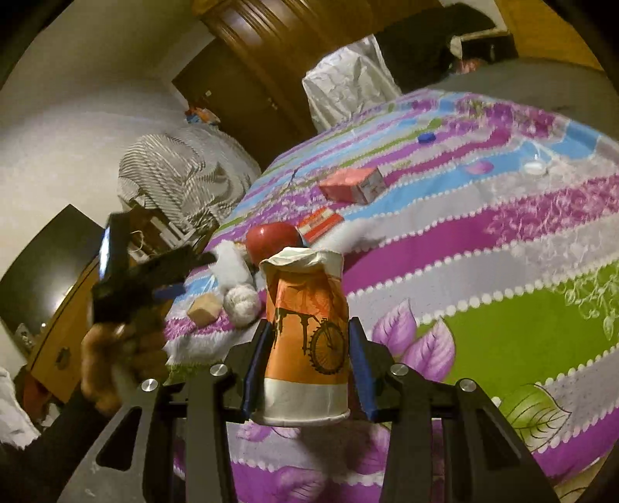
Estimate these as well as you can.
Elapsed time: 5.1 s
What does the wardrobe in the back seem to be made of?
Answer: Dark brown wood
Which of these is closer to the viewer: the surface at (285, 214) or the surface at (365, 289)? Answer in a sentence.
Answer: Of the two, the surface at (285, 214) and the surface at (365, 289), the one nearest the camera is the surface at (365, 289).
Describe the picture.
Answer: A gripper holds an orange and white paper cup with a bicycle-like print above a bed with a colorful striped, floral sheet, with several small items scattered on it and a hand at the left.
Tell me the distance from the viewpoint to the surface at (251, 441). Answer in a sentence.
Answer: Measured from the camera, the surface at (251, 441) is 13.8 cm away.
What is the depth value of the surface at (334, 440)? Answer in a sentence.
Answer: The photo places the surface at (334, 440) at a depth of 11.5 cm.
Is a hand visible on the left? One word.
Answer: Yes
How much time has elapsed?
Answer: 5.1 s
